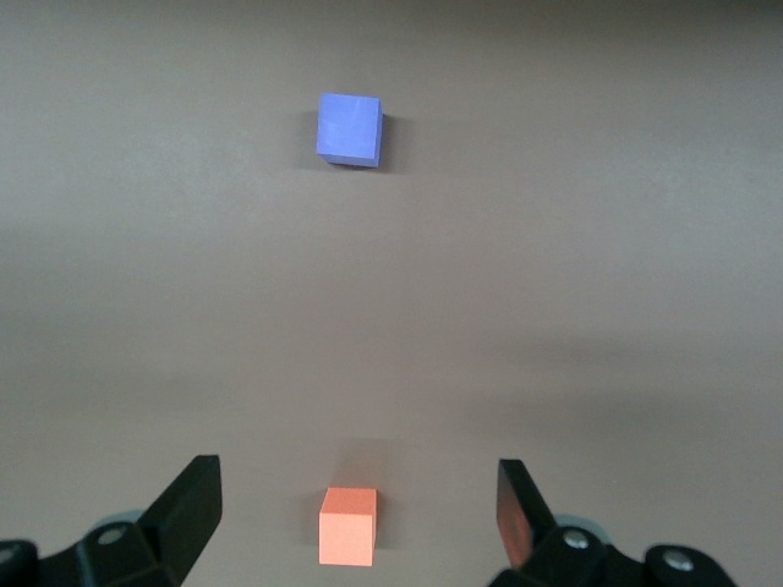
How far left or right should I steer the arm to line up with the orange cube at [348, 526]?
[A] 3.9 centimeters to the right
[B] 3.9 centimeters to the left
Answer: B
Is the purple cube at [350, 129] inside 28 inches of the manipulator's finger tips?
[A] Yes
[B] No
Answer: A
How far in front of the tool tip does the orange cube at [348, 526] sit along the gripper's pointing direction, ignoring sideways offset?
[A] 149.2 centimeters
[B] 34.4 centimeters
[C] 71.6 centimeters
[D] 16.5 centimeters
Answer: B
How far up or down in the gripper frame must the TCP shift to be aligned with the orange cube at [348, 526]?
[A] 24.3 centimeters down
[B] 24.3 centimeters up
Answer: A
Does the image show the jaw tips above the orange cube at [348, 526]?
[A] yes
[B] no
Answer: A
